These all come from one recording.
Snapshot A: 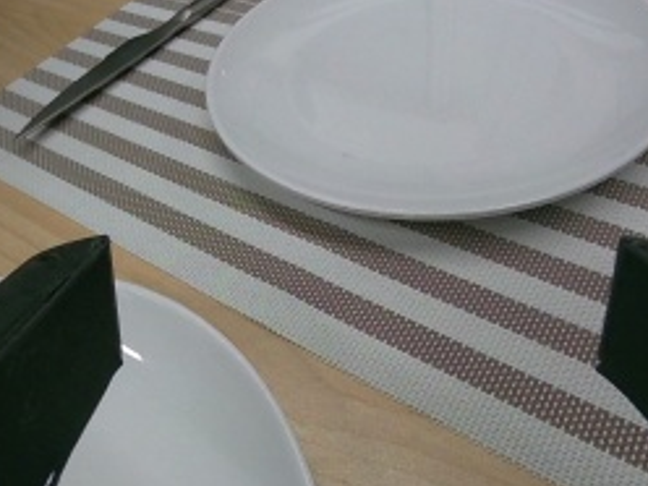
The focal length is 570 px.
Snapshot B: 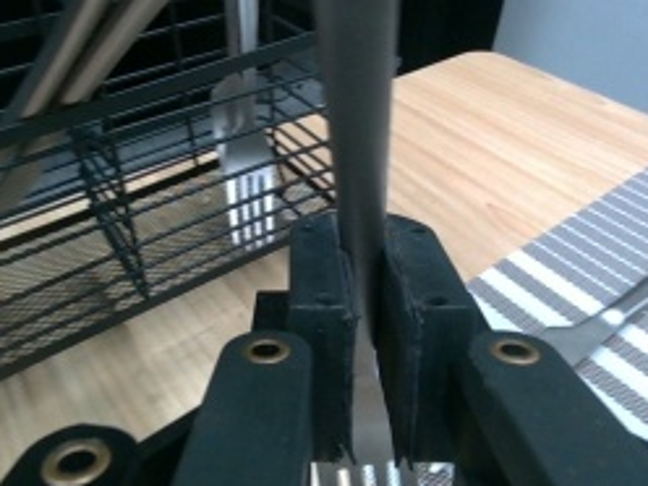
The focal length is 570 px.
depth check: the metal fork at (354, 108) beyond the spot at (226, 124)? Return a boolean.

false

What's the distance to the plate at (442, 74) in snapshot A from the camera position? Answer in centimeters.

25.9 cm

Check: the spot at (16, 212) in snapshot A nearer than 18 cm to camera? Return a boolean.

false

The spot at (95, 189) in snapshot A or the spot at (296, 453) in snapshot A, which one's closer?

the spot at (296, 453) in snapshot A

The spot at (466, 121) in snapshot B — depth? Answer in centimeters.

41.7 cm

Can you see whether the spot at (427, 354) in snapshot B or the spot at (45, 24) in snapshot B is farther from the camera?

the spot at (45, 24) in snapshot B

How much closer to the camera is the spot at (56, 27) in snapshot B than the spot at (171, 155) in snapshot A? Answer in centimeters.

10.6 cm

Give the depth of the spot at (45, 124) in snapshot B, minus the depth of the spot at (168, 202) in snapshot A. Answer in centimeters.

-6.6 cm

